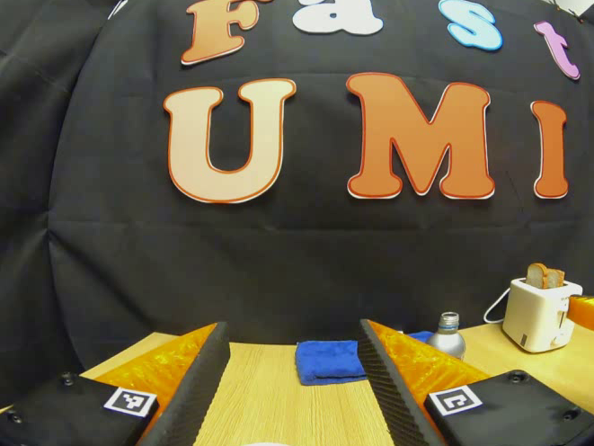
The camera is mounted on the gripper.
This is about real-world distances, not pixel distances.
The Euclidean distance from the spot at pixel (442, 209) to the spot at pixel (443, 273) measures 16.9 cm.
The distance from the spot at pixel (175, 1) to the spot at pixel (393, 274) is 108.5 cm.
Looking through the camera, the spot at pixel (443, 273) is about 60.2 cm away.
Relative to the camera, the spot at pixel (305, 34) sits at a depth of 58.5 cm.
